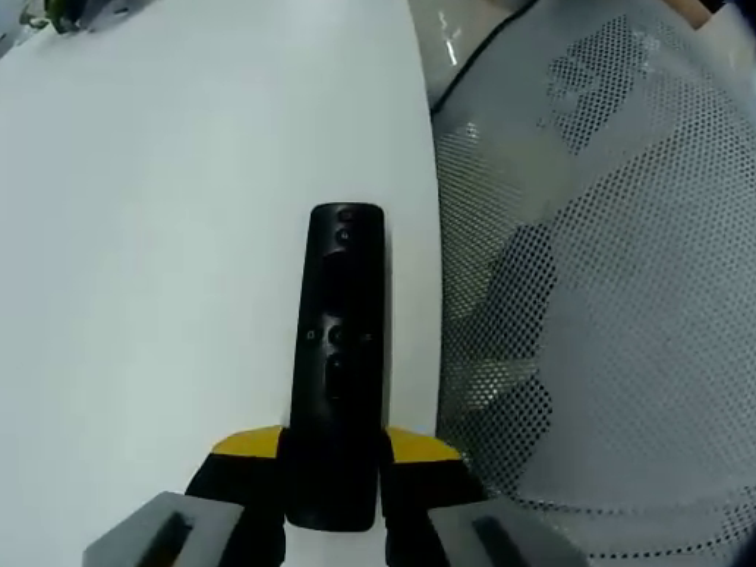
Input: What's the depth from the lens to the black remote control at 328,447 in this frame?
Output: 10.4 cm.
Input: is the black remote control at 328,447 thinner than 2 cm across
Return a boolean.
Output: False
